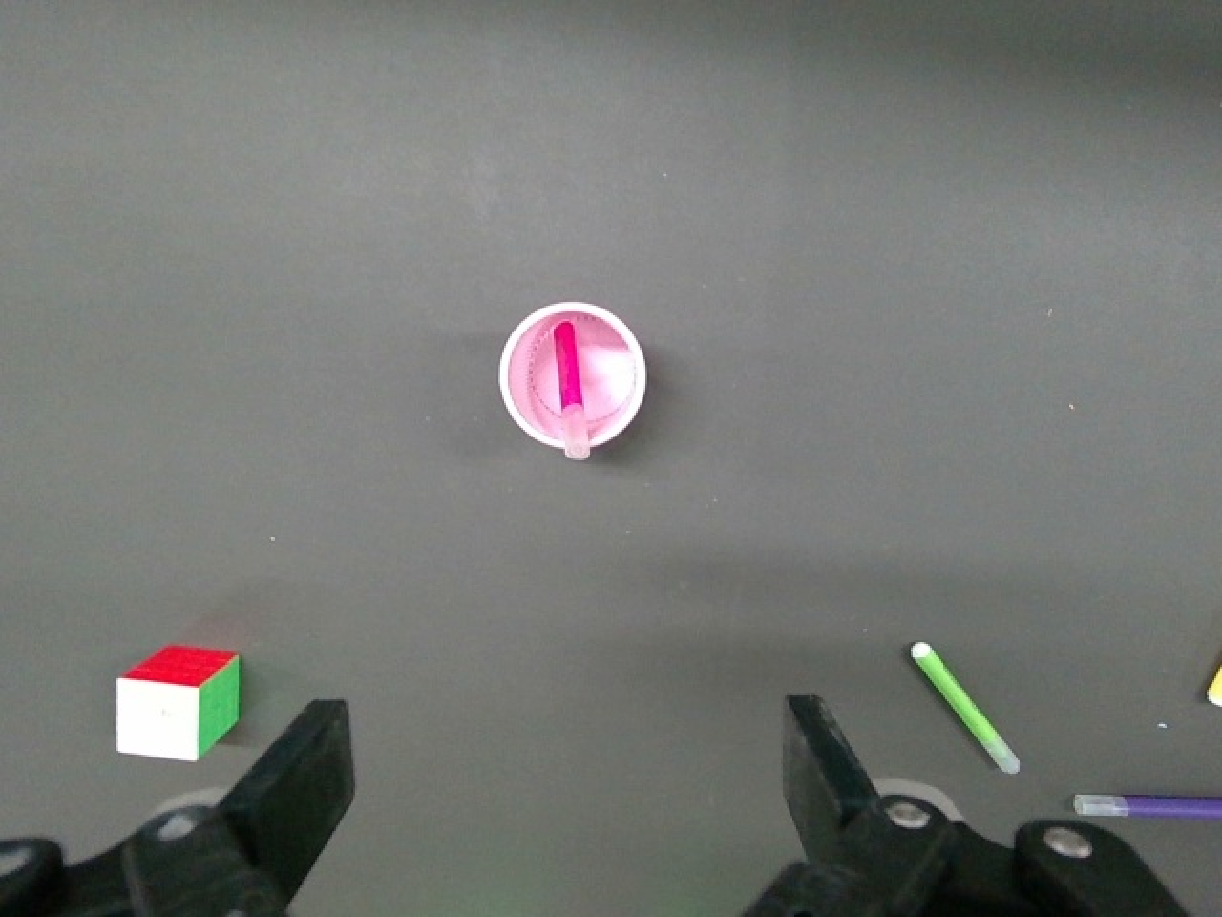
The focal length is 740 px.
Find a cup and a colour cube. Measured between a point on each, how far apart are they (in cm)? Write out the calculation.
Cup: at (520, 383), depth ≈ 48.5 cm
Colour cube: at (178, 700), depth ≈ 52.3 cm
Difference across the image ≈ 33.3 cm
Depth difference = 52.3 - 48.5 = 3.8 cm
Total distance = sqrt(difference across the image^2 + depth difference^2) = sqrt(33.3^2 + 3.8^2) = 33.5 cm
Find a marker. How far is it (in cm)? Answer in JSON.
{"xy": [568, 367], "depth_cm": 46.2}
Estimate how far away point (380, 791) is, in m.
0.605
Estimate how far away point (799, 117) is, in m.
0.517
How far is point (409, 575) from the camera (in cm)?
57.4
